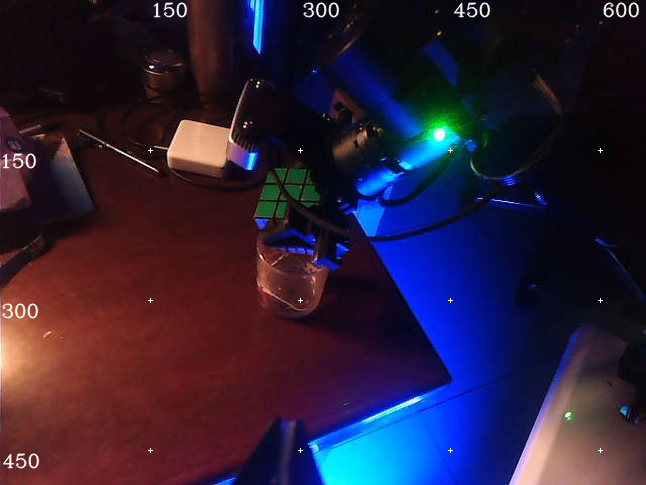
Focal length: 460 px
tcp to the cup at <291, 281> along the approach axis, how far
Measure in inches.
12.6 in
